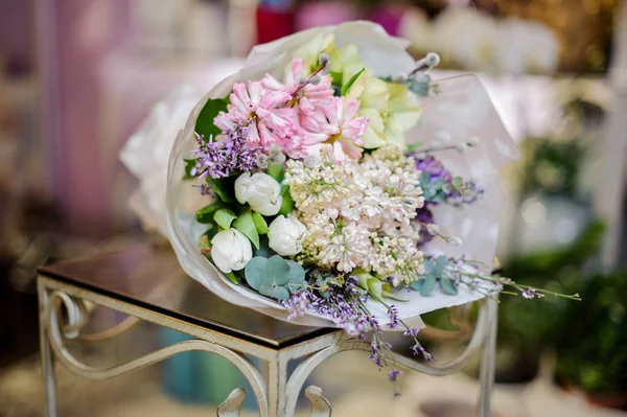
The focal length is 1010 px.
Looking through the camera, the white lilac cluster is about 90.4 centimeters away.
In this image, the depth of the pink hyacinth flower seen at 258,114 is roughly 89.7 centimeters.
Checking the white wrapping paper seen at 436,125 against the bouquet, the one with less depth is the bouquet.
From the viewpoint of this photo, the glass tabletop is 99.0 centimeters away.
